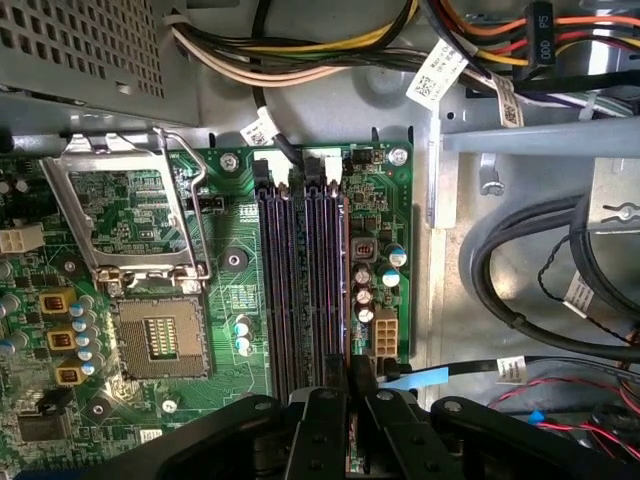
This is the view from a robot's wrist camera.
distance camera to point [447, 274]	19.7 centimeters
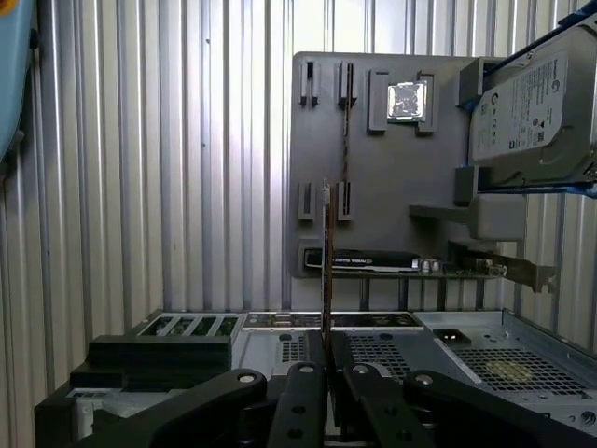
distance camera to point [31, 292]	36.1 centimeters
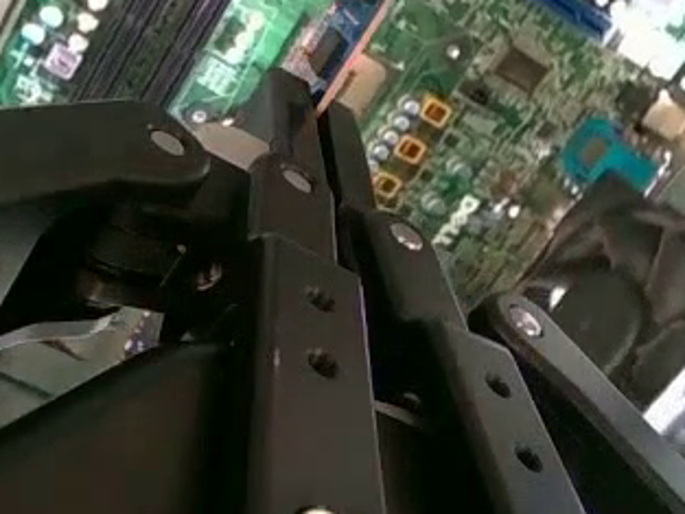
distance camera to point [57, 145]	9.4 centimeters
